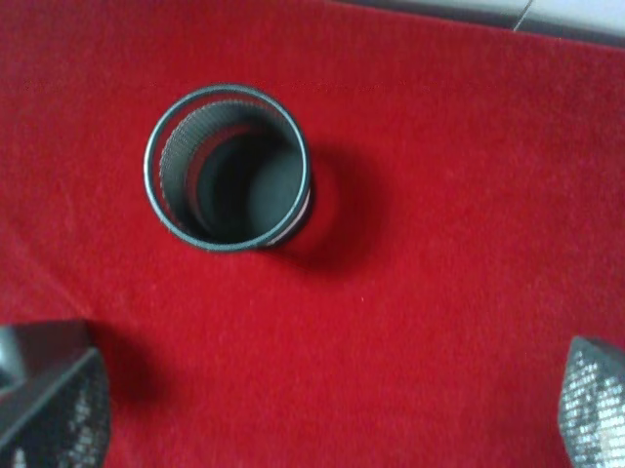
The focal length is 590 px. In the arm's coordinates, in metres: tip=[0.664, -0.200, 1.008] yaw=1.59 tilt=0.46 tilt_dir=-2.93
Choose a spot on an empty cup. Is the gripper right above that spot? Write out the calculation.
Empty cup: pixel (229, 166)
Where the gripper would land: (356, 308)
Error right in the image ≈ -0.085 m
Error up in the image ≈ 0.098 m
Image right, in the arm's axes = (cos(yaw), sin(yaw)) = (cos(1.59), sin(1.59)) = (-0.019, 1.000)
Image up, in the arm's axes = (-sin(yaw), cos(yaw)) = (-1.000, -0.019)
Move = error right × image right + error up × image up = -0.085 × (-0.019, 1.000) + 0.098 × (-1.000, -0.019) = (-0.096, -0.087) m
New position = tip + move = (0.664, -0.200) + (-0.096, -0.087) = (0.568, -0.287) m
Length of the move = √((-0.096)² + (-0.087)²) = 0.130 m
Lined up (within 0.02 m)? 0.130 ≥ 0.02, so no
